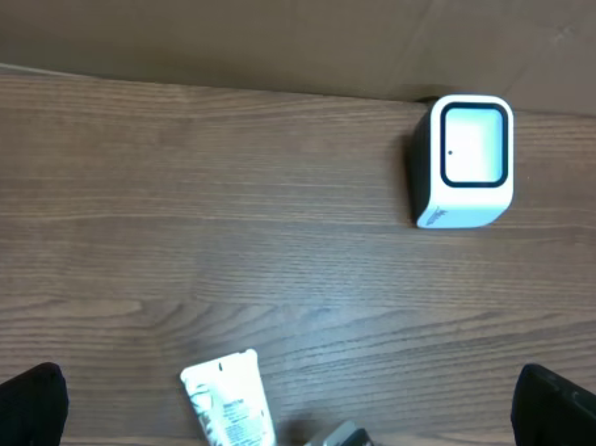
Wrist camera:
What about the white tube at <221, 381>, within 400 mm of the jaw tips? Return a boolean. true
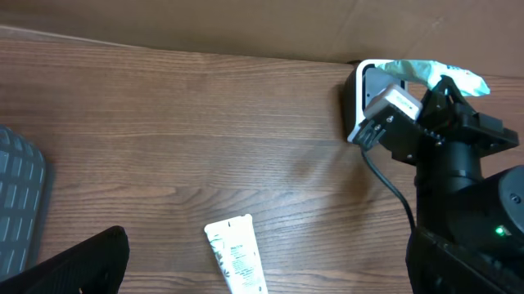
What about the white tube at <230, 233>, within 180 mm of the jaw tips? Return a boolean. false
